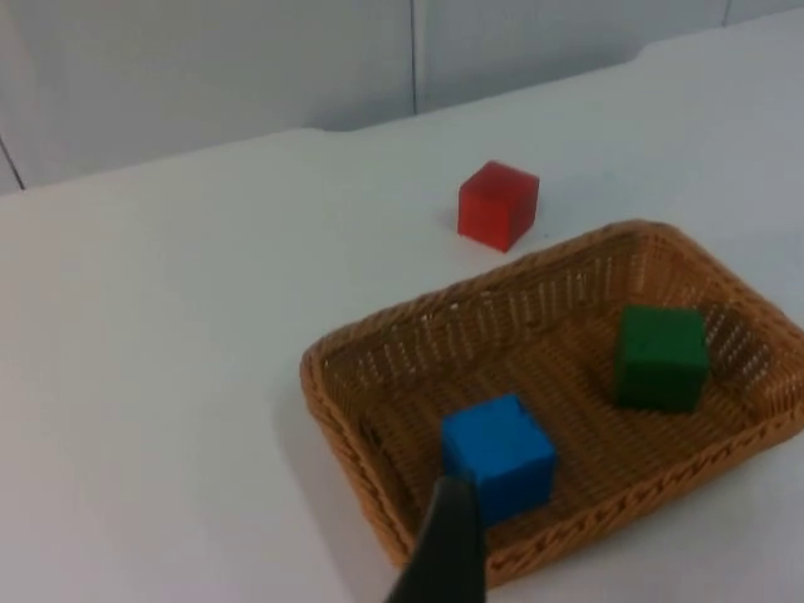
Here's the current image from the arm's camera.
From the camera's view, does putting your hand on the right side of the blue cube at (495, 446) and pushing move the blue cube at (495, 446) toward the green cube at (662, 357)?
no
Would a leftward swipe starting at the green cube at (662, 357), as seen by the camera, head toward the red cube at (498, 197)?
yes
If the robot was trying to centre the basket at (525, 329), did its aim overshoot to the right?
no
